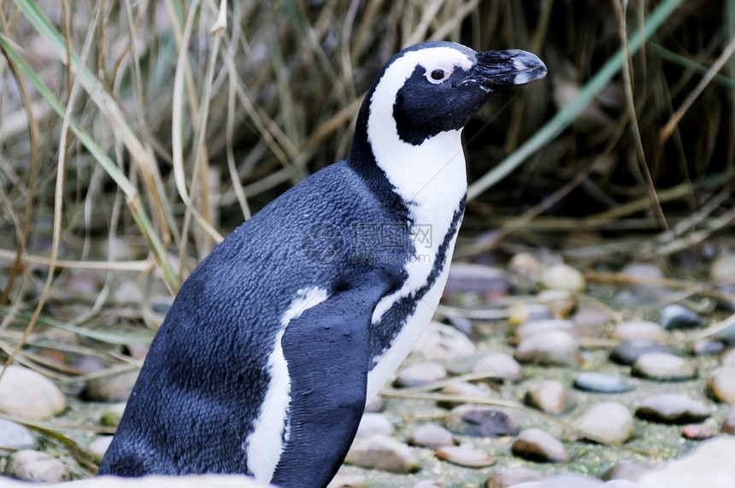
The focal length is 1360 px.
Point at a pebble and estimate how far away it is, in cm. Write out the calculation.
Position in the image: (672, 409)
Opposite edges: (636, 408), (708, 411)
Size in pixels = √((708 − 636)² + (411 − 408)²) = 72 px
Real size ≈ 6.2 cm
Distance from the camera = focal length × real size ÷ size in pixels = 1360 × 6.2 ÷ 72 = 117.1 cm
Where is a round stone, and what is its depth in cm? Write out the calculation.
Position in the image: (481, 421)
Opposite edges: (444, 419), (517, 424)
Size in pixels = √((517 − 444)² + (424 − 419)²) = 73 px
Real size ≈ 6.2 cm
Distance from the camera = focal length × real size ÷ size in pixels = 1360 × 6.2 ÷ 73 = 115.5 cm
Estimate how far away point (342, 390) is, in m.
0.914
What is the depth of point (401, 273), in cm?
98.3
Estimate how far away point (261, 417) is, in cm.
93.7
